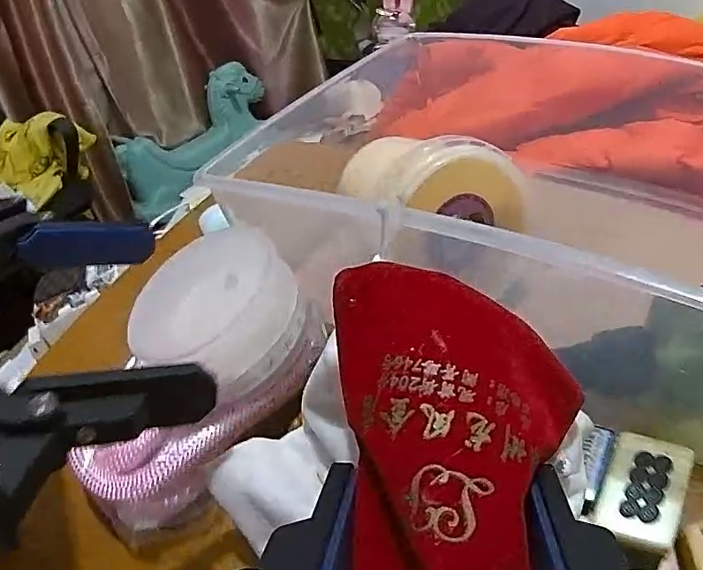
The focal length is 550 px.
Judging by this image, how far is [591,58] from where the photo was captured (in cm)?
22.8

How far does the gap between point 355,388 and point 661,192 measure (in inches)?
8.65

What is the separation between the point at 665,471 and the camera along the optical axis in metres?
0.130

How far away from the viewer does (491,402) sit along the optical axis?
0.098 m

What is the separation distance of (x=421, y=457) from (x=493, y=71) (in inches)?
9.24

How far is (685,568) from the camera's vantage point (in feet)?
0.394

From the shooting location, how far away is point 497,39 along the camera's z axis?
0.843ft

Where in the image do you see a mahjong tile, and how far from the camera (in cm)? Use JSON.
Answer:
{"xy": [641, 485], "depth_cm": 13.0}

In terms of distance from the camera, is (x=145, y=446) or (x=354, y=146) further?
(x=354, y=146)

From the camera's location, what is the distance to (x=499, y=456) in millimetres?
95

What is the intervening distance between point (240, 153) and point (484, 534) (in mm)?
185

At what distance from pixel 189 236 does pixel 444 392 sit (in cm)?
27.6

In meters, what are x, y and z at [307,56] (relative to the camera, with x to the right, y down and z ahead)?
(-0.183, -0.849, 1.911)

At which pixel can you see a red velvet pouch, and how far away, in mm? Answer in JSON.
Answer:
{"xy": [447, 415], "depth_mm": 98}

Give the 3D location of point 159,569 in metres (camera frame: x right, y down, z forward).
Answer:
(-0.074, 0.101, 0.172)

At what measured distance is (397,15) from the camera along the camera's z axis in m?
1.125

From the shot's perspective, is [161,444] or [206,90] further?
[206,90]

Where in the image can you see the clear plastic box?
[623,269]

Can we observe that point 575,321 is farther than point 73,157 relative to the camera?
No

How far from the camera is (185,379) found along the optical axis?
0.455 ft
